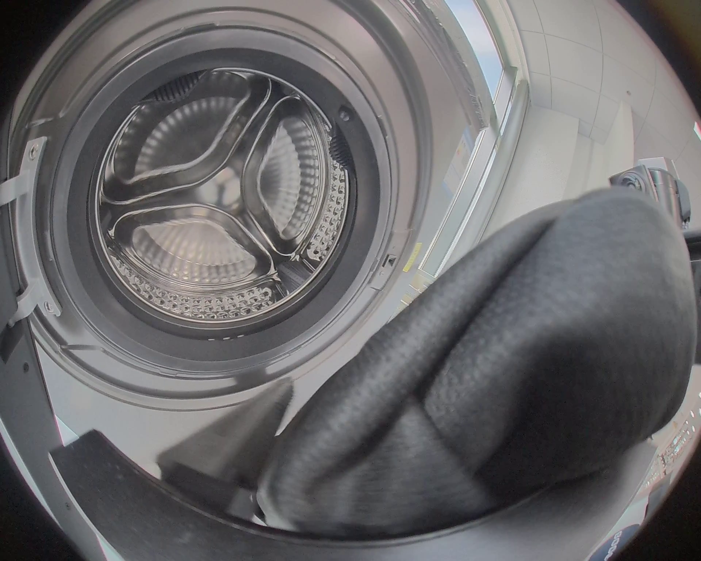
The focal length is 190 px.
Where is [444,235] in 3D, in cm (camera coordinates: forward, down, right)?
(176.2, -45.7, 95.7)

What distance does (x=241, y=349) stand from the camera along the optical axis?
0.707 feet

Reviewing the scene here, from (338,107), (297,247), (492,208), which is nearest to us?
(338,107)

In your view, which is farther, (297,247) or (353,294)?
(297,247)

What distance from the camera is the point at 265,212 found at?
41.1cm

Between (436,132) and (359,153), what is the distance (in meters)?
0.11

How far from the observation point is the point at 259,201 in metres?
0.38

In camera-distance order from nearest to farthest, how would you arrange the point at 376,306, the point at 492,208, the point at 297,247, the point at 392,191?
the point at 392,191 < the point at 376,306 < the point at 297,247 < the point at 492,208

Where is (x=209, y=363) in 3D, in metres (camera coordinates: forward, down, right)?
(0.172, 0.093, -0.158)

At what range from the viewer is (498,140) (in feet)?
4.59

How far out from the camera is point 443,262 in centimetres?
188.5

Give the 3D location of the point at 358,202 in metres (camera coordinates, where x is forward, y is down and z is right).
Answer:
(0.241, -0.103, 0.011)

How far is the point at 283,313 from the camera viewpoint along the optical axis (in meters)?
0.28

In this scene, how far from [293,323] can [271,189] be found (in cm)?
31.4

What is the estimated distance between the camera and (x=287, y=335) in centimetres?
25.0

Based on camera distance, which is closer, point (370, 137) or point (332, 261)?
point (370, 137)

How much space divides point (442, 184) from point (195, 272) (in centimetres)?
52.5

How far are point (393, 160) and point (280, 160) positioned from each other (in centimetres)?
30.9

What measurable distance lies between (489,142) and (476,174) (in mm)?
413

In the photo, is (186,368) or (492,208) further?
(492,208)

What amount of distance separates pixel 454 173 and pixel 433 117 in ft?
0.37

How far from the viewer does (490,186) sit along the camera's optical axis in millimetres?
1561

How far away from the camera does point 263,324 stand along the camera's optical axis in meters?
0.26
